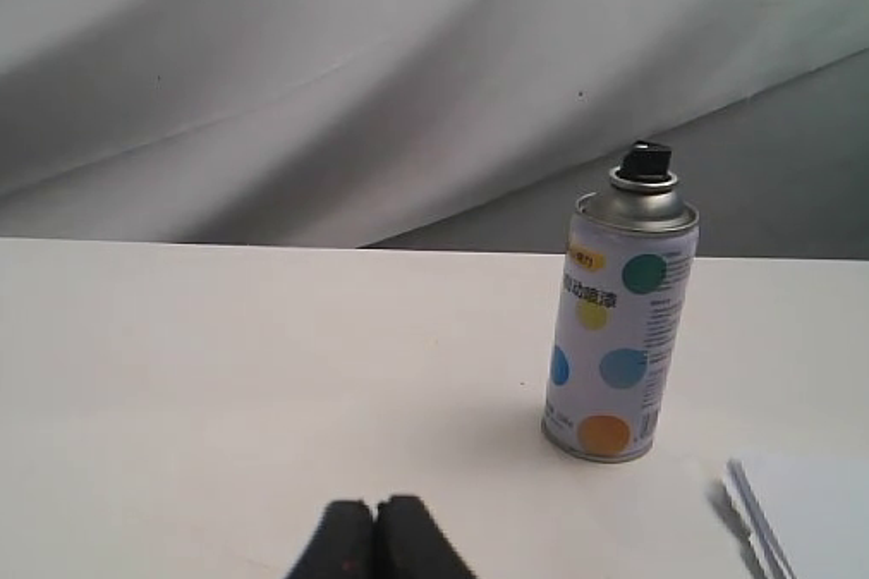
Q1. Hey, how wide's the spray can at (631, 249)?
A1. 5.7 cm

